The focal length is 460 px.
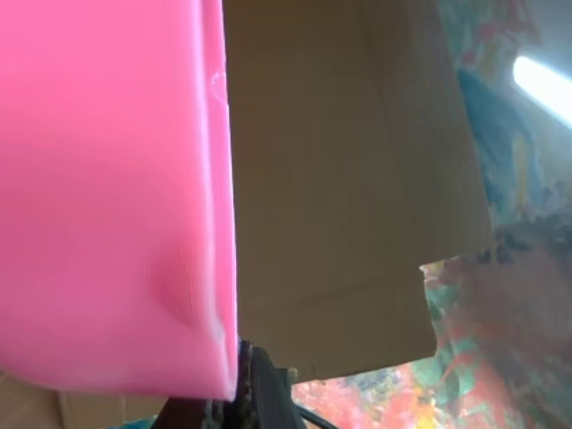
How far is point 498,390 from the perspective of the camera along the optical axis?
2.27 m

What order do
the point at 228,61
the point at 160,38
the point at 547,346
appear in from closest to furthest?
the point at 160,38
the point at 228,61
the point at 547,346

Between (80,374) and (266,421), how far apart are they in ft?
0.09

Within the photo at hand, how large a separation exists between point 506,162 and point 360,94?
1818 mm

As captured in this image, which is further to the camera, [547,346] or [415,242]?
[547,346]

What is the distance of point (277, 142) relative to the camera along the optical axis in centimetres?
78.5

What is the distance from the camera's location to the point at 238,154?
30.70 inches

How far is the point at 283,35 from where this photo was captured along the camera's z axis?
789 millimetres

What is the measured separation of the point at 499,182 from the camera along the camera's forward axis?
234.5cm

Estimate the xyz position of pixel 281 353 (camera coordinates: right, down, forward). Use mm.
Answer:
(-9, 237, 783)

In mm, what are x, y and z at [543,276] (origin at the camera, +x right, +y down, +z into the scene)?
(1218, 295, 2314)

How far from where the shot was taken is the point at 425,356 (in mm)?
796

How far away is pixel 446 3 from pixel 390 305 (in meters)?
2.13

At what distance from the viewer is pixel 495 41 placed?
2384 millimetres

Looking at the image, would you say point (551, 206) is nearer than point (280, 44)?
No

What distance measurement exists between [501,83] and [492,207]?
2.032 ft

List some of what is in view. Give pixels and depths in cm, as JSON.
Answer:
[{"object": "pink scoop", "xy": [52, 165], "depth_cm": 5.3}]

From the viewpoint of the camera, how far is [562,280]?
2.31 metres
